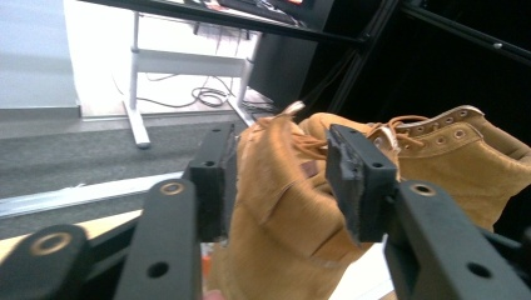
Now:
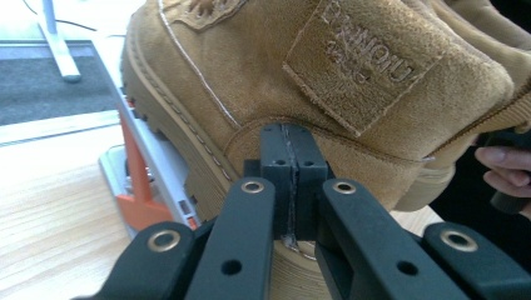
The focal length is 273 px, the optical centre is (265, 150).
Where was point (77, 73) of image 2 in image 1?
[147, 140]
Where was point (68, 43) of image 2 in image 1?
[143, 116]
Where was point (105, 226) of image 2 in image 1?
hidden
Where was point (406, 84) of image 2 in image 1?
moved
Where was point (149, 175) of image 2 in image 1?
hidden
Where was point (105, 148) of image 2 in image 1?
hidden
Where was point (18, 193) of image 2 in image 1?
hidden
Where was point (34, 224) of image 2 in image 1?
hidden
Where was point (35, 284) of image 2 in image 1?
out of view
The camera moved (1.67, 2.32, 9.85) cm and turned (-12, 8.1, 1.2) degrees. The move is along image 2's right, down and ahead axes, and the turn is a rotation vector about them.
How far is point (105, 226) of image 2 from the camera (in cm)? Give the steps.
Same point in image 1: hidden, so can't triangulate
Depth by eye ≈ 29.8 cm
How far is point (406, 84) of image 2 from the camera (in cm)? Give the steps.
Same point in image 1: it moved, so can't triangulate
Depth by eye ≈ 10.7 cm
